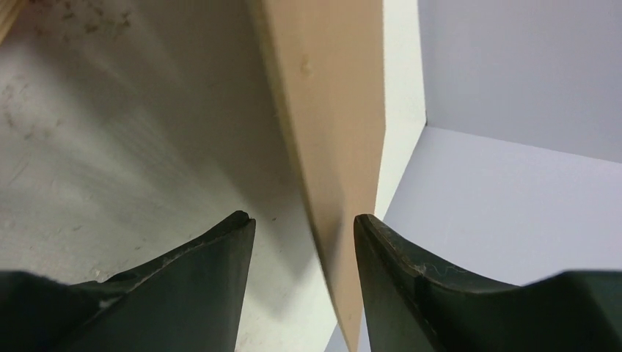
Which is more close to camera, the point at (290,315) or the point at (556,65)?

The point at (290,315)

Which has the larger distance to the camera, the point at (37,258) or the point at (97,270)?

The point at (97,270)

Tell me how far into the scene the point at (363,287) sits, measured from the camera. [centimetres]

12.8cm

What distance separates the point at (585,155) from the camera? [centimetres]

58.3cm

